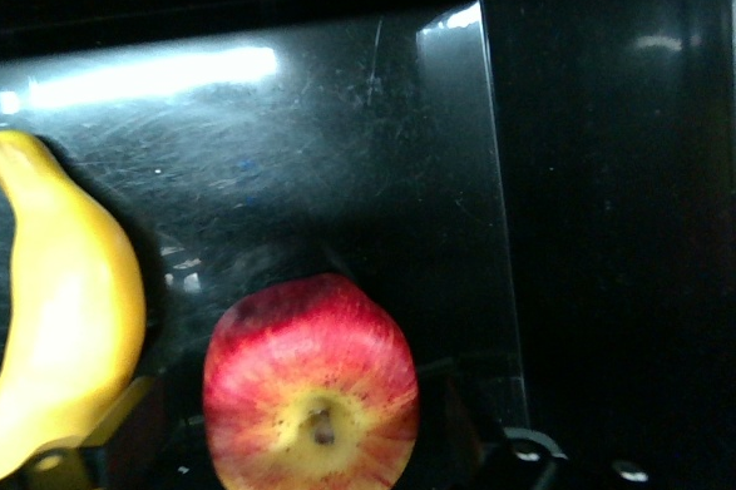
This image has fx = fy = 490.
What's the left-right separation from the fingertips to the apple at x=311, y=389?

0.3 cm to the right

